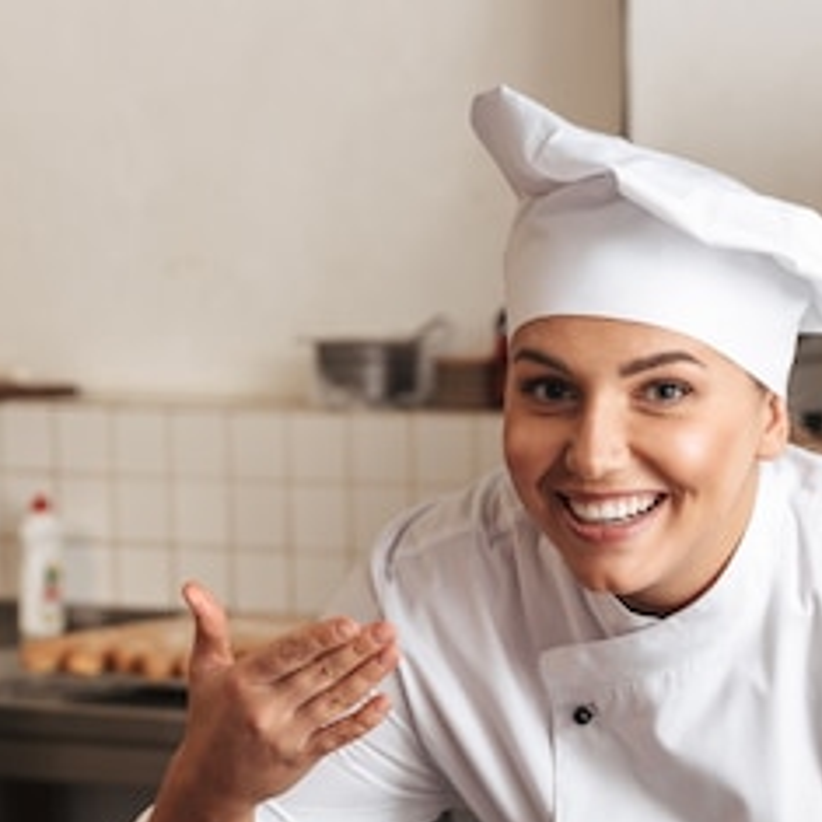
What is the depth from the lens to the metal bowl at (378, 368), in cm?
439.8
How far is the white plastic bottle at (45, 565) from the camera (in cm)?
456.2
